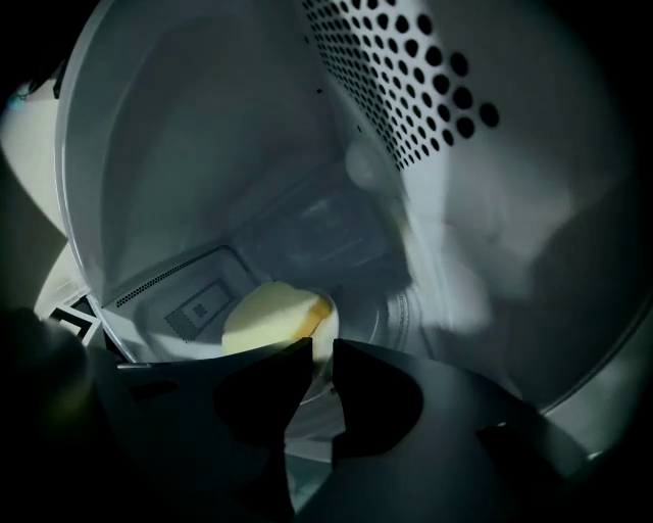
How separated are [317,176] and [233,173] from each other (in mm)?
118

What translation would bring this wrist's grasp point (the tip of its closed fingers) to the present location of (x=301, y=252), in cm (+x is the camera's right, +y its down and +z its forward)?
(-3.5, -7.1, 17.3)

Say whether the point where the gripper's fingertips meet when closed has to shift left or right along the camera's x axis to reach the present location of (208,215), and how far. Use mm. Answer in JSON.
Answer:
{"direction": "left", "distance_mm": 154}

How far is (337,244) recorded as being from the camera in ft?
0.846

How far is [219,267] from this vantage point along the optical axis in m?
0.278

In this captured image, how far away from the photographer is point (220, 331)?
9.07 inches

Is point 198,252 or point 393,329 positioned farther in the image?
point 198,252

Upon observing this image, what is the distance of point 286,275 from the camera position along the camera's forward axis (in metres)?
0.306

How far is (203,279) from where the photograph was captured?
243 millimetres

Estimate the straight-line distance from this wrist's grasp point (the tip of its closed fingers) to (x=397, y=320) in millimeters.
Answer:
70

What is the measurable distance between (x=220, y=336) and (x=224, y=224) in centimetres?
19.4

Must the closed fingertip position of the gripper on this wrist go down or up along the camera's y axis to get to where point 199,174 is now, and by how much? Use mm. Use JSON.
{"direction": "up", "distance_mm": 135}

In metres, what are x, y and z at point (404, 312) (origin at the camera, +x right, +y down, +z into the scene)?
(0.070, 0.043, 0.123)

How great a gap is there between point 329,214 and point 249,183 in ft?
0.406

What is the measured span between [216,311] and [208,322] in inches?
1.07

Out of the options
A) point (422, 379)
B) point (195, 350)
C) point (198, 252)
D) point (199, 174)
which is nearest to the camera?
point (422, 379)

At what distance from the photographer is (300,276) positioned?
11.79 inches

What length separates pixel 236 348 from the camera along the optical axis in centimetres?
14.4

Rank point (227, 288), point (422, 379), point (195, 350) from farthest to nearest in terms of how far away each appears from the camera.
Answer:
point (227, 288) → point (195, 350) → point (422, 379)

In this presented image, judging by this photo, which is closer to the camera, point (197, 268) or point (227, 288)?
point (197, 268)

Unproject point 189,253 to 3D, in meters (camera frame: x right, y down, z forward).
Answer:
(-0.218, -0.014, 0.202)

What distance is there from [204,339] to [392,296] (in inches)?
11.28

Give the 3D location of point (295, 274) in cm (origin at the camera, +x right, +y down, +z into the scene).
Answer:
(-5.8, 2.3, 30.0)

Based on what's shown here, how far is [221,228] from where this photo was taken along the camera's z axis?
233mm

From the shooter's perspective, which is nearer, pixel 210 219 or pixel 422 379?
pixel 422 379

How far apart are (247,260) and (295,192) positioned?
0.180m

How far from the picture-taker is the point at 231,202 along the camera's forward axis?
0.187m
